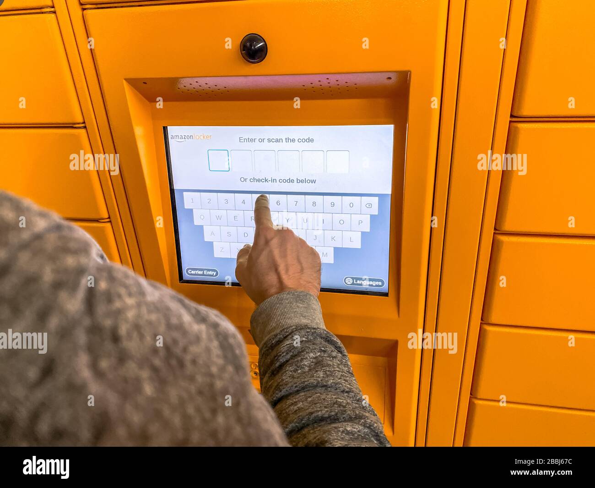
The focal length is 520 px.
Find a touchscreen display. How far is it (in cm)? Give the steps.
Pixel: (295, 189)
Opposite edges: (170, 188), (388, 207)
Size in the image = sqrt((388 - 170)**2 + (207 - 188)**2) = 219 px
True size ~ 29.5 cm
Distance = focal length * true size / size in the image = 520 * 29.5 / 219 = 70.0 cm
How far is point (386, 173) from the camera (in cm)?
66.2
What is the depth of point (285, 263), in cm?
68.3
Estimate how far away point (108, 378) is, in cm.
28.9
